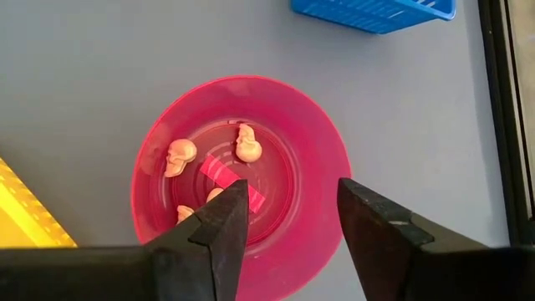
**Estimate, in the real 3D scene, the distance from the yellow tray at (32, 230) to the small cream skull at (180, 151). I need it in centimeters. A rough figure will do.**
About 7cm apart.

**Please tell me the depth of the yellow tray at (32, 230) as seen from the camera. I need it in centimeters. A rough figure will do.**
The camera is 10cm from the yellow tray at (32, 230).

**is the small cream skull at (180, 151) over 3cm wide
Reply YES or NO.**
NO

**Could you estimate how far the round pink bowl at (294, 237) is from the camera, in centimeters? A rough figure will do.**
The round pink bowl at (294, 237) sits about 18cm away.

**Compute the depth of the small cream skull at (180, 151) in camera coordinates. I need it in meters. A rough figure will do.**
I'd say 0.16m.

